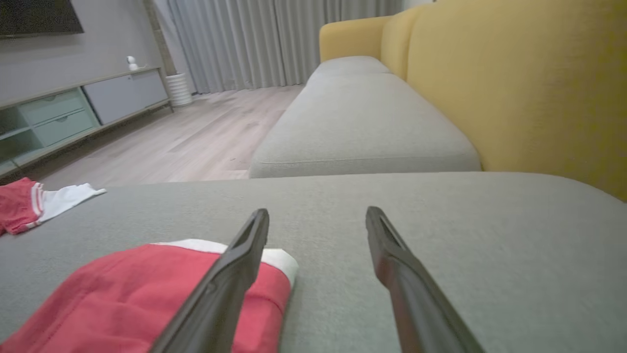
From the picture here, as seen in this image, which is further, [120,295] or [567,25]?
[567,25]

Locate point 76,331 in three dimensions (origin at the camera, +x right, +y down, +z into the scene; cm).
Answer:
(-14.7, 8.4, 14.1)

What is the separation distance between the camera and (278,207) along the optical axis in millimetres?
331

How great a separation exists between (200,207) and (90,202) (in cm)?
24.6

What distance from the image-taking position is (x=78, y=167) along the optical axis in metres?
1.665

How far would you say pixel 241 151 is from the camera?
1.571m

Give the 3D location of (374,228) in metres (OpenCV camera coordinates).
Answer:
(0.024, 0.013, 0.093)

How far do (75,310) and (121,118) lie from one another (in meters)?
2.639

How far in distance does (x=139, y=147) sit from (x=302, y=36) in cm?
253.7

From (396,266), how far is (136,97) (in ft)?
9.759

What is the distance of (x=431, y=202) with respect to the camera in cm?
31.3

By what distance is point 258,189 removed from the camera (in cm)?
39.2

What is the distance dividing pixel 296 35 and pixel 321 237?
3697 mm

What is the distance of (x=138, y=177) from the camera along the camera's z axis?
141.1 centimetres

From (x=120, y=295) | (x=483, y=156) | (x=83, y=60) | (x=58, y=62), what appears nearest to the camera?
(x=120, y=295)

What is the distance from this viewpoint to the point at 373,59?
79.58 inches

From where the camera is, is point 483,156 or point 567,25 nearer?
point 567,25

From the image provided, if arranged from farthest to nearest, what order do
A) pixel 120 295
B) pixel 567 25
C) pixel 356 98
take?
pixel 356 98, pixel 567 25, pixel 120 295

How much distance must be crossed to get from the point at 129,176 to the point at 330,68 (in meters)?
1.555

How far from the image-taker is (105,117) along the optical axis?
6.496 feet

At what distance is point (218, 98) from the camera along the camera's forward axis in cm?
326.2

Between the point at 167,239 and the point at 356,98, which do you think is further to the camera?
the point at 356,98

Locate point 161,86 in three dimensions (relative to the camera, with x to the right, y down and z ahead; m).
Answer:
(-1.666, -1.204, 2.592)
